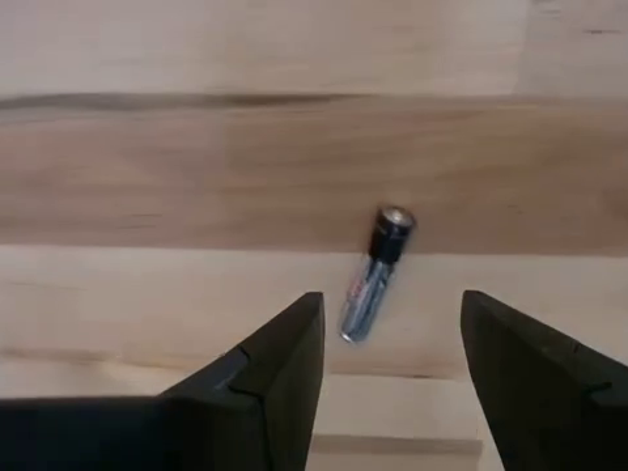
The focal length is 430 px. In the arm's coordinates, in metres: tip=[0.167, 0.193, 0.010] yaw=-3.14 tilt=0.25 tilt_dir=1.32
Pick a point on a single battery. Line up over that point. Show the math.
Single battery: at (374, 270)
Where the gripper would land: (399, 267)
Gap right in the image ≈ -0.007 m
Gap up in the image ≈ -0.001 m
Image right, in the arm's axes = (cos(yaw), sin(yaw)) = (cos(-3.14), sin(-3.14)) = (-1.000, -0.002)
Image up, in the arm's axes = (-sin(yaw), cos(yaw)) = (0.002, -1.000)
Move = gap right * image right + gap up * image up = -0.007 * (-1.000, -0.002) + (-0.001) * (0.002, -1.000) = (0.007, 0.001) m
Target = tip + move = (0.167, 0.193) + (0.007, 0.001) = (0.174, 0.194) m
Distance to move = sqrt(0.007^2 + 0.001^2) = 0.007 m
Lined up already (within 0.02 m)? 0.007 < 0.02, so yes
